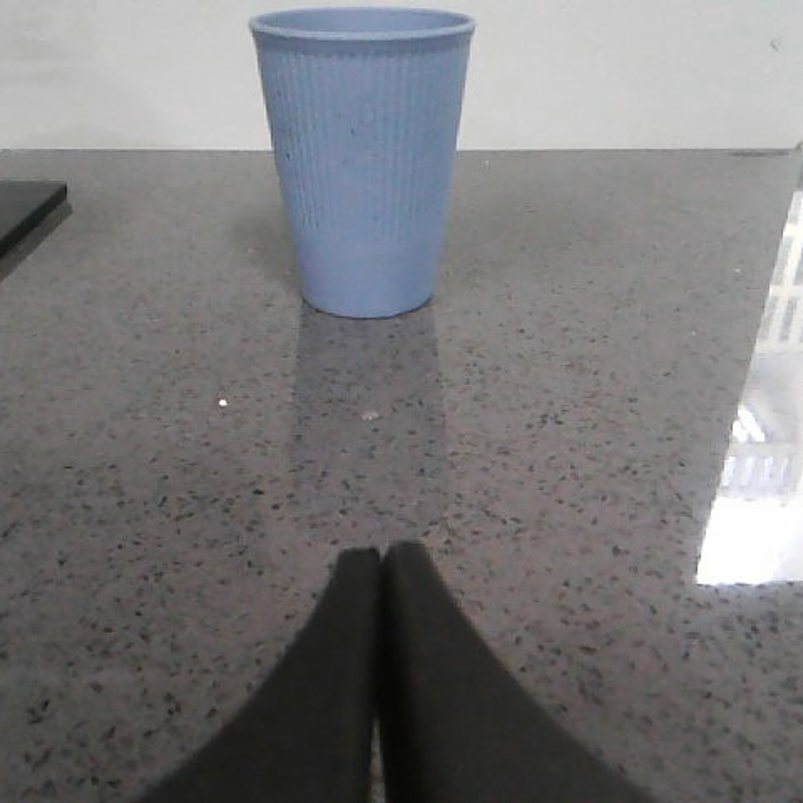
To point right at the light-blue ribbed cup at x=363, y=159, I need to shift 0.007 meters left and 0.044 meters up.
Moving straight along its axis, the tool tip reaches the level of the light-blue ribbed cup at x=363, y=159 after 0.196 meters.
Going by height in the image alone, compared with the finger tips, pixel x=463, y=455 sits higher.
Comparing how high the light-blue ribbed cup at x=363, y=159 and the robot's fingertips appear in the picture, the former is higher.
